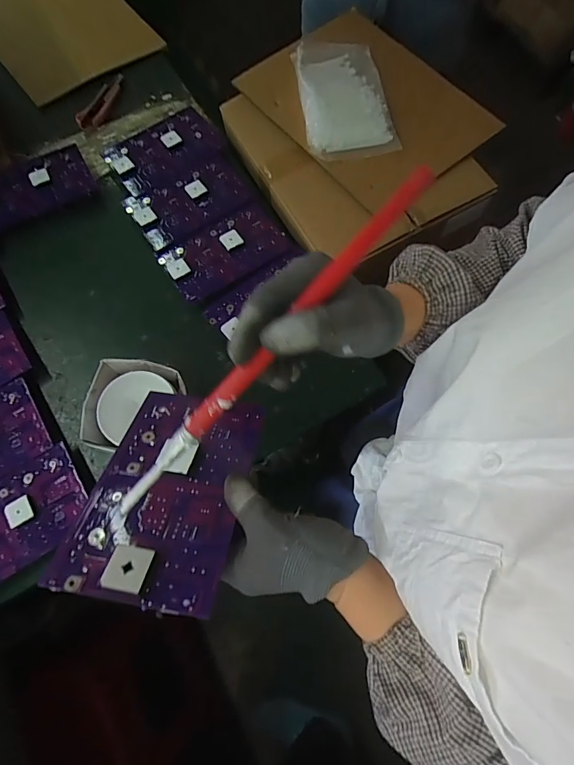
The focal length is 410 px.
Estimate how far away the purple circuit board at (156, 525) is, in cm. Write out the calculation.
Endpoints: (182, 395), (123, 604)
Physical span ≈ 18.8 cm
Apparent span = √((182 - 123)² + (604 - 395)²) = 217 px
Depth = focal length · physical span / apparent span = 410 · 18.8 / 217 = 35.5 cm
